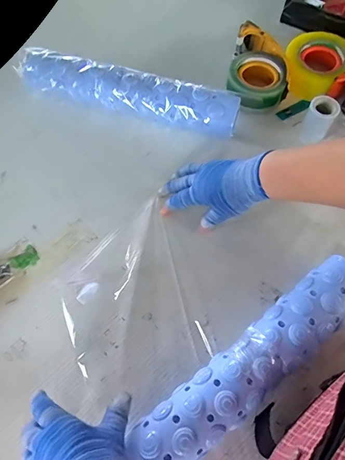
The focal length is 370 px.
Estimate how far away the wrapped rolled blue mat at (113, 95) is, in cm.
59.4
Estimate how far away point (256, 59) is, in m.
0.61
